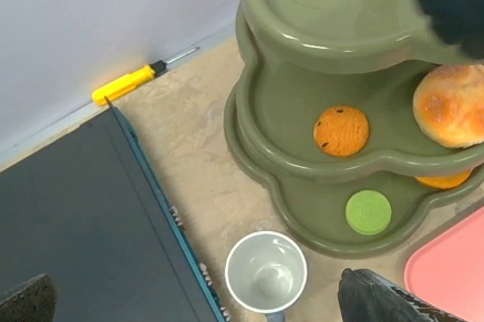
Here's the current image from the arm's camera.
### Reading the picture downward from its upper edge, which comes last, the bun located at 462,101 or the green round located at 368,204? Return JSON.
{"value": "the green round"}

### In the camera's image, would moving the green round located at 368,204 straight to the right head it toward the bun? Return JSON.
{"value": "yes"}

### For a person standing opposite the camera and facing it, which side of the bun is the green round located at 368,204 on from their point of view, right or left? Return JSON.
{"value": "right"}

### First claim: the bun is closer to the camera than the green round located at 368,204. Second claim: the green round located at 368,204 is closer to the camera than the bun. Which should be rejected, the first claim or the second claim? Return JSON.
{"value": "the second claim"}

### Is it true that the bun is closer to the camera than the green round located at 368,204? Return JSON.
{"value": "yes"}

